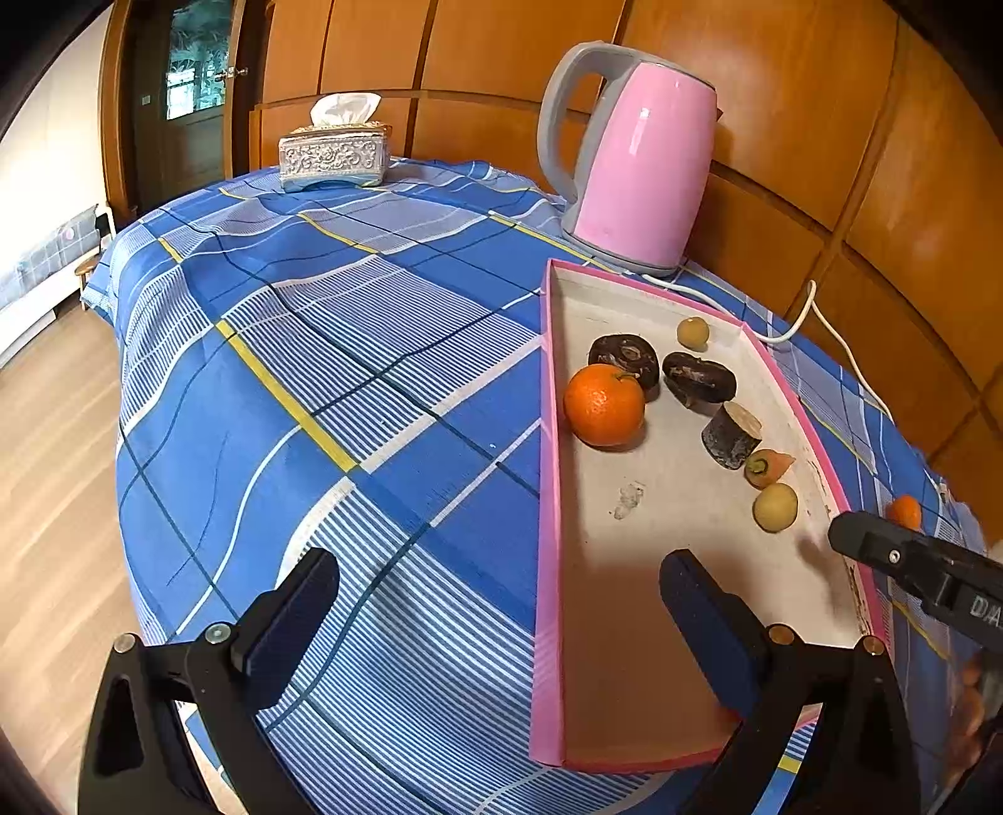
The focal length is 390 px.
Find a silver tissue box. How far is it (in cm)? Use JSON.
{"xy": [315, 154], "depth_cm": 40.9}
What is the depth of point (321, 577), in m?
0.093
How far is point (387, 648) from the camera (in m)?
0.117
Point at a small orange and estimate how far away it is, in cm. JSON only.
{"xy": [603, 397], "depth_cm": 16.6}
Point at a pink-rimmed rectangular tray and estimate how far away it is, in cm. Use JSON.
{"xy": [621, 694], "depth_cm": 11.1}
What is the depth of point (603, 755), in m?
0.095
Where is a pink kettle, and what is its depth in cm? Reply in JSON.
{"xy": [635, 190], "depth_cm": 30.3}
